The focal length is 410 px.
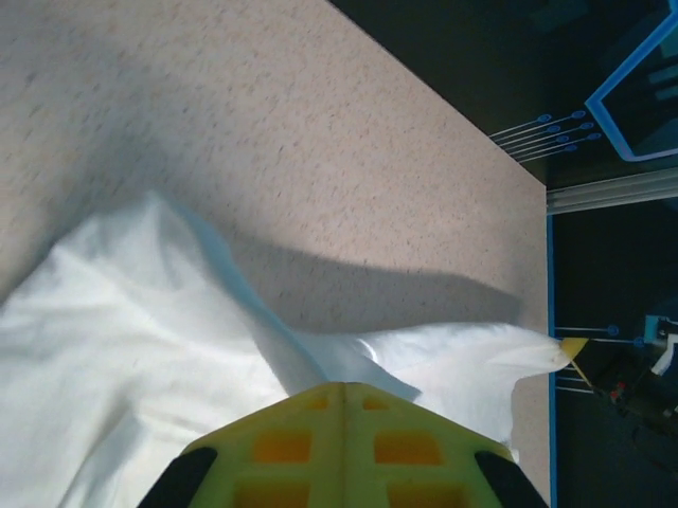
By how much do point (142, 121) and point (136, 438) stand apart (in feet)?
0.672

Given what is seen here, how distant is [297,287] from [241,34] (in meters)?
0.217

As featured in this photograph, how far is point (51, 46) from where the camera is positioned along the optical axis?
244 millimetres

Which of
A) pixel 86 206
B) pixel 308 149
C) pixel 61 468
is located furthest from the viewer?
pixel 308 149

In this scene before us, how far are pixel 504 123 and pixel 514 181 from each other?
132 mm

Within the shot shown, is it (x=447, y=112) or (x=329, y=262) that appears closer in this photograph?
(x=329, y=262)

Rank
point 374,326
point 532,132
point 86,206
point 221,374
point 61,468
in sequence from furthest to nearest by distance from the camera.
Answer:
point 532,132 → point 374,326 → point 221,374 → point 86,206 → point 61,468

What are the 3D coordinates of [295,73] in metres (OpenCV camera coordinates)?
(-0.040, -0.165, 0.377)

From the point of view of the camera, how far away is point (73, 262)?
0.761 ft

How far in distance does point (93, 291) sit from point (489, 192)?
0.553 meters

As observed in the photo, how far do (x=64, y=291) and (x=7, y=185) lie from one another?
0.212ft

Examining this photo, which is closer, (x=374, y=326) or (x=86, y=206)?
(x=86, y=206)

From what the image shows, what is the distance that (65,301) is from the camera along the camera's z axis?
23.1cm

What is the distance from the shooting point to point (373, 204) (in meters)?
0.437

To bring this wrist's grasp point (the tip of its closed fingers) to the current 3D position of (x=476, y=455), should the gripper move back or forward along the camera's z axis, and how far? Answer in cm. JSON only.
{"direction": "back", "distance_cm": 3.1}

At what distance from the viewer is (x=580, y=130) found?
60.6cm

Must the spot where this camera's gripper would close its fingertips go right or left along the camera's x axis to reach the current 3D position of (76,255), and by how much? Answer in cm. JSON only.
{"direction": "left", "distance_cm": 15.0}

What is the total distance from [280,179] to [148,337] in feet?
0.541

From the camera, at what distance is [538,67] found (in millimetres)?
486

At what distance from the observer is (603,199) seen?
2.500ft

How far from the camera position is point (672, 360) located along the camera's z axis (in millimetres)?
488

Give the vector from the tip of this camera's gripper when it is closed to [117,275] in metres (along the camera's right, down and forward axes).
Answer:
(-0.135, -0.021, 0.154)

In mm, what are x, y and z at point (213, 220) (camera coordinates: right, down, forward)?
(-94, -24, 308)

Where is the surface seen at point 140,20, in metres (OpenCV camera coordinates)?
(-0.137, -0.161, 0.282)

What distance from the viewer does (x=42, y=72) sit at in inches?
9.45

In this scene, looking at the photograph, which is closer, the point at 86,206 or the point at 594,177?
the point at 86,206

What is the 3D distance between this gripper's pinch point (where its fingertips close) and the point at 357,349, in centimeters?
29.6
